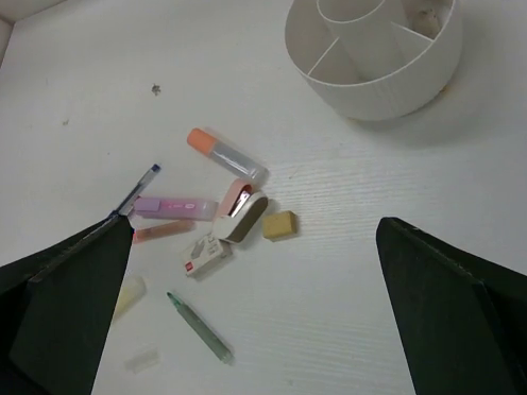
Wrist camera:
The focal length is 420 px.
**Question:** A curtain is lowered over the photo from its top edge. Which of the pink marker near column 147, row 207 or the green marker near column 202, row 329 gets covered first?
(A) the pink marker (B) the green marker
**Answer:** A

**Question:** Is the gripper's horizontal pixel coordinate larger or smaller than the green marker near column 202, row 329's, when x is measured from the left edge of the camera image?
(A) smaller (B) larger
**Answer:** B

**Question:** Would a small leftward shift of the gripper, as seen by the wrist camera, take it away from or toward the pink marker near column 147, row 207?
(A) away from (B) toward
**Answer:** B

